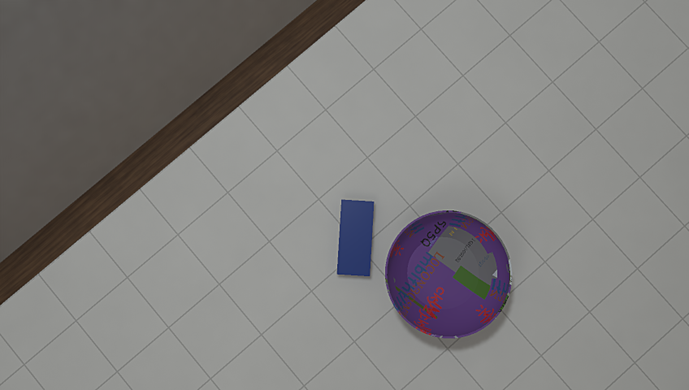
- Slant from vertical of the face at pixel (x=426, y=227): 40 deg
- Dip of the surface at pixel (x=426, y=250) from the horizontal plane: 0 deg
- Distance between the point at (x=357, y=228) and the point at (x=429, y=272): 7.5 centimetres
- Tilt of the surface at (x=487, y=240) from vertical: 33 deg
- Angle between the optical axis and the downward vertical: 6 deg
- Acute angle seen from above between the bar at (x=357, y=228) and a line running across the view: 87 deg
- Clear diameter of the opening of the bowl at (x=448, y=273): 10.4 centimetres
